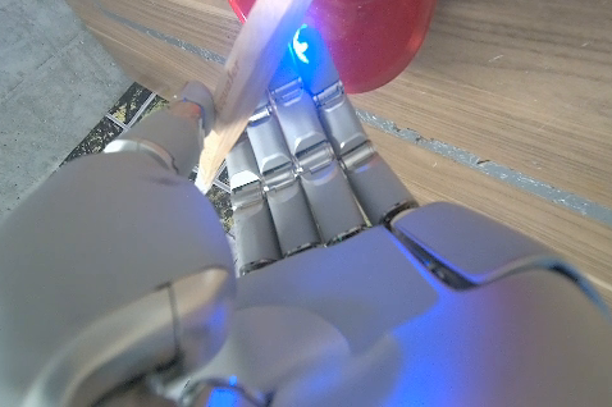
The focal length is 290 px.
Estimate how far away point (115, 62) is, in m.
0.859
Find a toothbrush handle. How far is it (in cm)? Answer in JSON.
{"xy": [256, 55], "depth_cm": 11.1}
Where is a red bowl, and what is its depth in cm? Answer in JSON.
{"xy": [378, 10], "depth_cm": 19.5}
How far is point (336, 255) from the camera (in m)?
0.078
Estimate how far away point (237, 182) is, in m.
0.129
